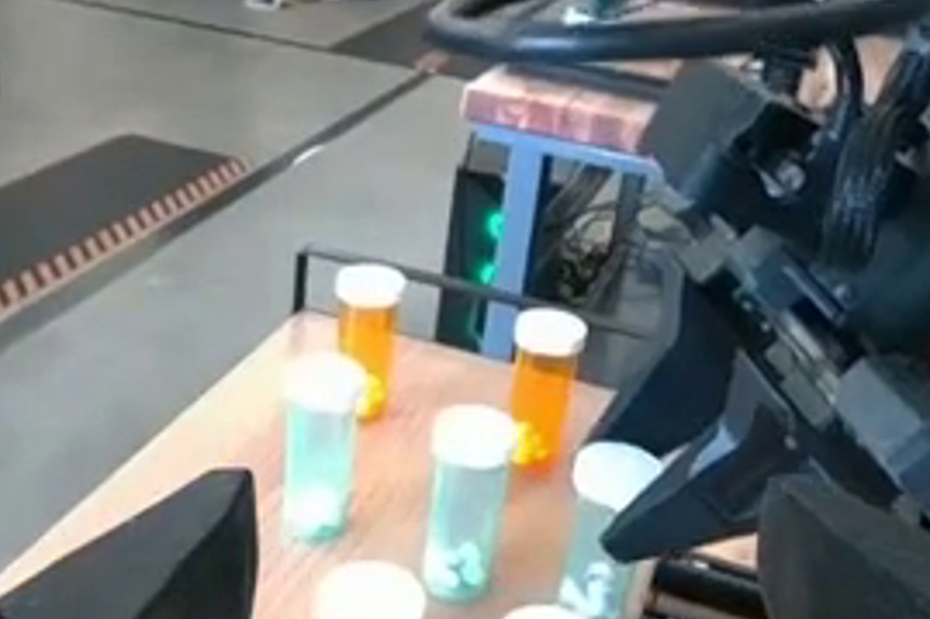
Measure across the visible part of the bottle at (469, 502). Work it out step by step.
True size ≈ 6.7 cm
Edge pixels: (462, 598), (477, 405)
Size in the image = √((477 - 462)² + (598 - 405)²) = 194 px
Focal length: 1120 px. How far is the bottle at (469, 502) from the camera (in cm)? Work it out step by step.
Distance = focal length × true size / size in the image = 1120 × 6.7 / 194 = 38.7 cm
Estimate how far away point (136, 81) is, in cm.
444.8
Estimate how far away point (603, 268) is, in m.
2.659
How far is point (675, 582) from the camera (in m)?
0.611
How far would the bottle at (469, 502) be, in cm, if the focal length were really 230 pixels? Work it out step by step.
Distance = focal length × true size / size in the image = 230 × 6.7 / 194 = 7.9 cm
